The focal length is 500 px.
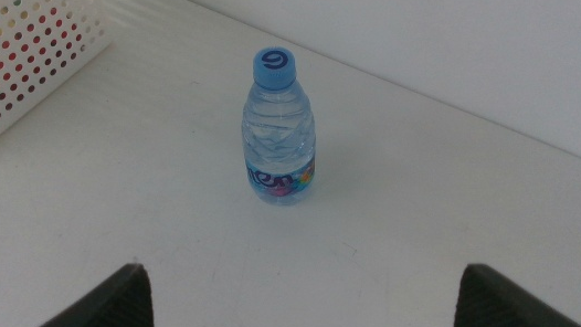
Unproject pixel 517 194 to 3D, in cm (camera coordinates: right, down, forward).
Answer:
(21.8, 3.0, 49.2)

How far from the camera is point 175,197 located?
1.590 ft

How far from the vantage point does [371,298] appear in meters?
0.426

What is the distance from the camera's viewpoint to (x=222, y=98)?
0.565 meters

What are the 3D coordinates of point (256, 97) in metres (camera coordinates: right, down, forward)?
(-0.026, -0.051, 0.384)

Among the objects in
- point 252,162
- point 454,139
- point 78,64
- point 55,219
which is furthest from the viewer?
point 78,64

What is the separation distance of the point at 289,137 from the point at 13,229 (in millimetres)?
278

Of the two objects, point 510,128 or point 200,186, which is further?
point 510,128

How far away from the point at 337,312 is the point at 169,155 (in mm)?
233

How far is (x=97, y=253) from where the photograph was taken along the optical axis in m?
0.447

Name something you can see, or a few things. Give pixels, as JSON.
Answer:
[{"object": "water bottle", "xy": [280, 128]}]

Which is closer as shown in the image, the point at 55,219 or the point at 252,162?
the point at 252,162

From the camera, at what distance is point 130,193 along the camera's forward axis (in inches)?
19.15

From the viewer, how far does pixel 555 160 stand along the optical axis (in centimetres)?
51.7

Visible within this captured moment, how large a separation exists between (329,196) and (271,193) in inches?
2.47

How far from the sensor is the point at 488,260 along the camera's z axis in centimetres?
45.0

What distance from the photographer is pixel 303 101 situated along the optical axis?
0.392 meters

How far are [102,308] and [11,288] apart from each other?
40.1 cm
